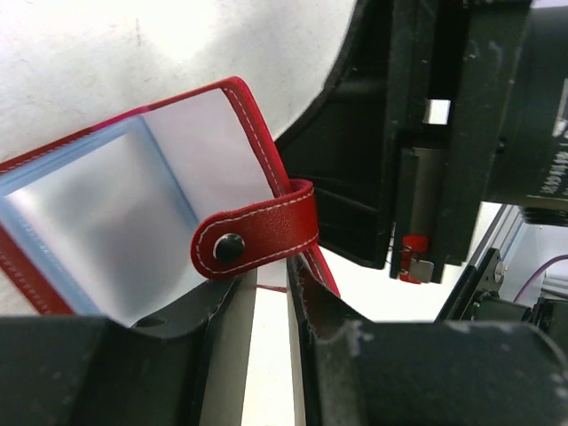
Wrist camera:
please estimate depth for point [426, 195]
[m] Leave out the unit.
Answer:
0.100
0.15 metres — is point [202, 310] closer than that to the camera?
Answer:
yep
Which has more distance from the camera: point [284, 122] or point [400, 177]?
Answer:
point [284, 122]
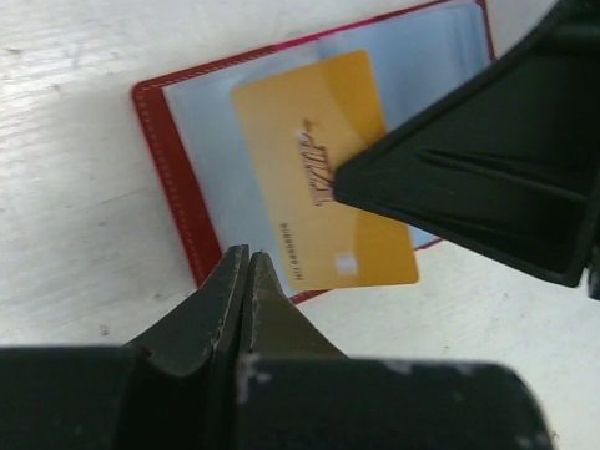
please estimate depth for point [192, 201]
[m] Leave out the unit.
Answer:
0.188
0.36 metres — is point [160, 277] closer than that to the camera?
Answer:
yep
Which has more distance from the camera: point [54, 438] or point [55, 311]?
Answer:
point [55, 311]
